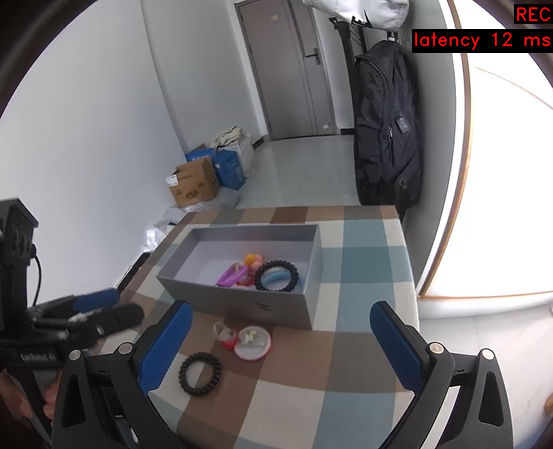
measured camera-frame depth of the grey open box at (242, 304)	199 mm
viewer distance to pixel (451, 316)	498 mm
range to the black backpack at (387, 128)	355 mm
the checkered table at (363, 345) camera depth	175 mm
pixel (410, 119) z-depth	333 mm
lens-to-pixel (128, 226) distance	933 mm
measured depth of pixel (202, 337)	218 mm
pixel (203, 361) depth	192 mm
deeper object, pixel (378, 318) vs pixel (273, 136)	pixel (273, 136)
